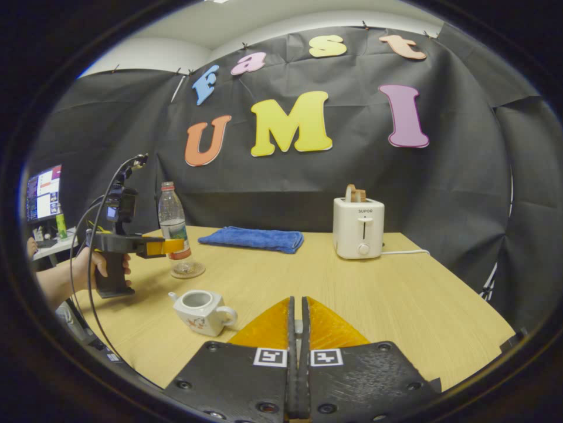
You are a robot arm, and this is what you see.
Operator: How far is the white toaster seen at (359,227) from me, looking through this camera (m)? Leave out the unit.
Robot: 0.432
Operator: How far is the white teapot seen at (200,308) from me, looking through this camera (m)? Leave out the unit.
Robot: 0.188
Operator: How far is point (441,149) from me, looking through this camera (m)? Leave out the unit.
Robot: 0.446
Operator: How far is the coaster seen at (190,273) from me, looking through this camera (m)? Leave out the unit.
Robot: 0.393
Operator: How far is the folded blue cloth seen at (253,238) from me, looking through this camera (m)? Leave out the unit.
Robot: 0.617
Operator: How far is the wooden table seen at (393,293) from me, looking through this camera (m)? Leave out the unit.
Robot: 0.269
